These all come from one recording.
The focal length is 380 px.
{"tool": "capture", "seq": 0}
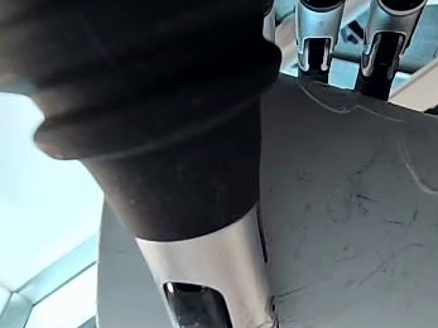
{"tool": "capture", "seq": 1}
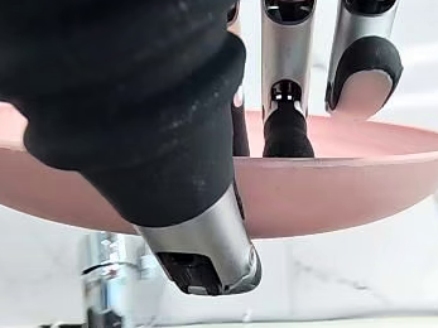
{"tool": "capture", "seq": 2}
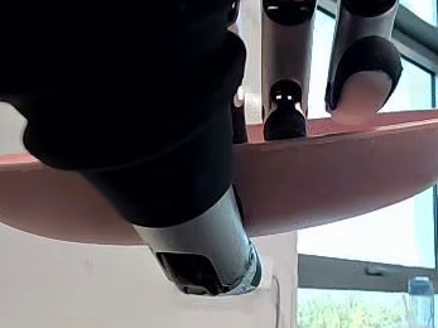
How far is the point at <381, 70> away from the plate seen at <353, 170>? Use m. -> 0.045 metres.
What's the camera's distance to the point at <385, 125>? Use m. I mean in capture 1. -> 0.214 metres.
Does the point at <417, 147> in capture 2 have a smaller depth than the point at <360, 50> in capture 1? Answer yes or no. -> Yes.
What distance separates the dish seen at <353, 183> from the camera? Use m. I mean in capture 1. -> 0.094 metres.
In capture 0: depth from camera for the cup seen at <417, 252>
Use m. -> 0.089 metres.
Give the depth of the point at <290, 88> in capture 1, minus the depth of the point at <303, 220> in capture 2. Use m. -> 0.043 metres.
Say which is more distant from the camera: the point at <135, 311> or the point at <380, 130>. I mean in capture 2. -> The point at <135, 311>.
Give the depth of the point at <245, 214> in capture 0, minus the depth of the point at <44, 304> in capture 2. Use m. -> -0.436 metres.
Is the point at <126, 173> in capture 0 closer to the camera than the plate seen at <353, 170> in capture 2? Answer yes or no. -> Yes.
